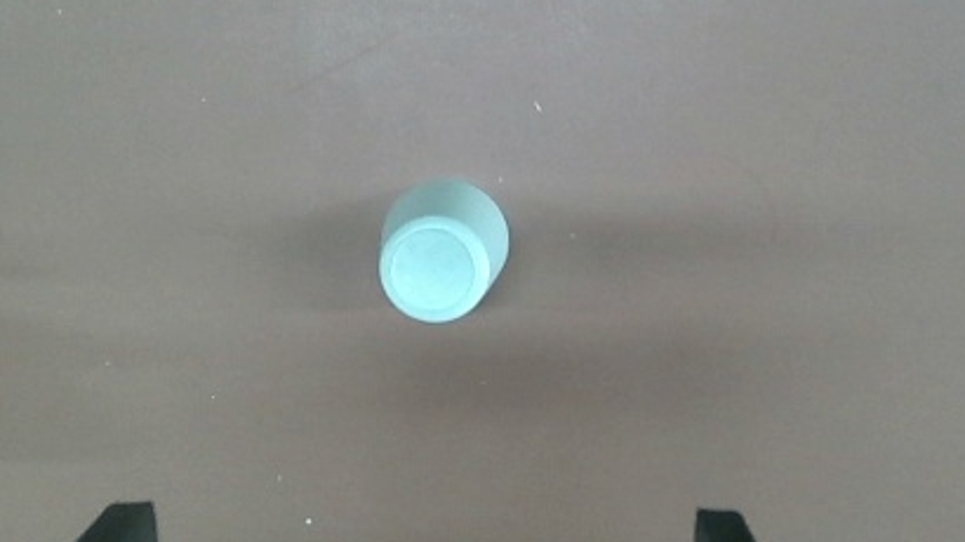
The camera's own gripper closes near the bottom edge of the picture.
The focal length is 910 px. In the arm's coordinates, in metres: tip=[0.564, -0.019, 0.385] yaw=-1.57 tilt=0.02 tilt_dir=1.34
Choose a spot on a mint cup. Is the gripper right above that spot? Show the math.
Mint cup: at (438, 250)
Going straight down, the gripper lands at: (481, 249)
Offset right in the picture ≈ -0.021 m
Offset up in the picture ≈ 0.001 m
Picture right, in the arm's axes = (cos(yaw), sin(yaw)) = (cos(-1.57), sin(-1.57)) = (0.001, -1.000)
Picture up, in the arm's axes = (-sin(yaw), cos(yaw)) = (1.000, 0.001)
Move = offset right * picture right + offset up * picture up = -0.021 * (0.001, -1.000) + 0.001 * (1.000, 0.001) = (0.001, 0.021) m
Goal = tip + move = (0.564, -0.019) + (0.001, 0.021) = (0.565, 0.002) m
Length of the move = sqrt(0.001^2 + 0.021^2) = 0.021 m
Lined up (within 0.02 m)? 0.021 >= 0.02, so no
